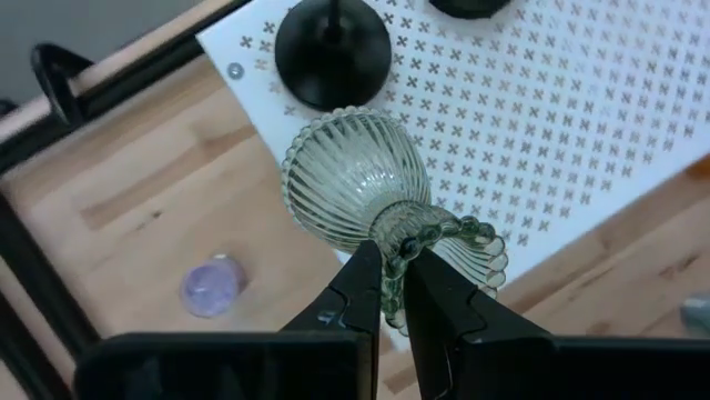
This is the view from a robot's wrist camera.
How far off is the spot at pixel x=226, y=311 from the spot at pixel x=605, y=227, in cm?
42.1 cm
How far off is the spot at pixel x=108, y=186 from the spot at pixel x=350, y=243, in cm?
34.6 cm
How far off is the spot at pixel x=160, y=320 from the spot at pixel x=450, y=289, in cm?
39.1 cm
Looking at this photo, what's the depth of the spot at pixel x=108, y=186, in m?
0.367 m
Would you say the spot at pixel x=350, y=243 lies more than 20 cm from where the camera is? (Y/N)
N
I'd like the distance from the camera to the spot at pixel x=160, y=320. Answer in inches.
14.7 in
